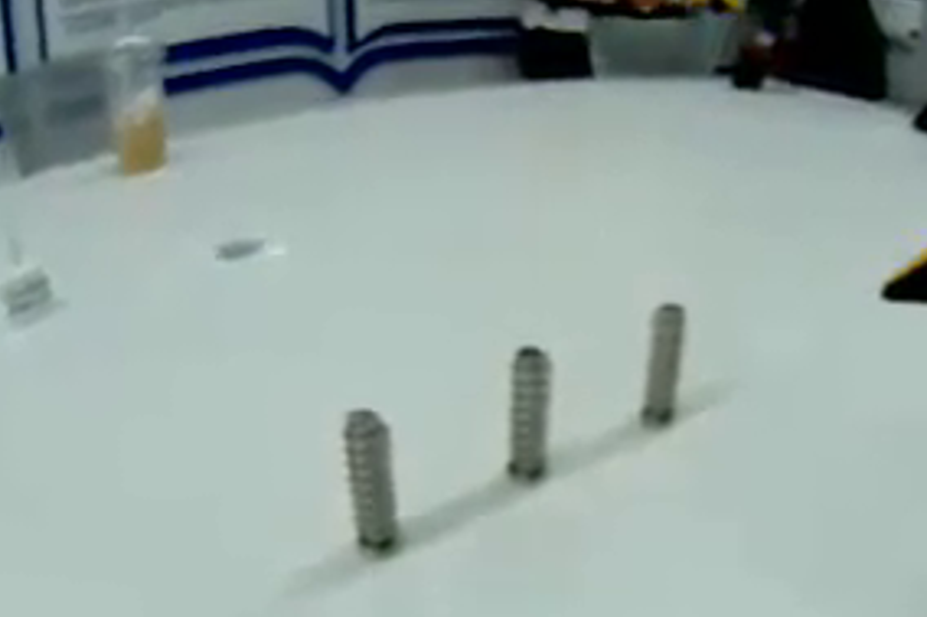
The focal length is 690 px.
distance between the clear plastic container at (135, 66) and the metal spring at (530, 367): 0.739 metres
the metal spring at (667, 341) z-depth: 0.304 metres
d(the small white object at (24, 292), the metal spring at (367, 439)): 0.339 metres
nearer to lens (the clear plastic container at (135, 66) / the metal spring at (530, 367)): the metal spring
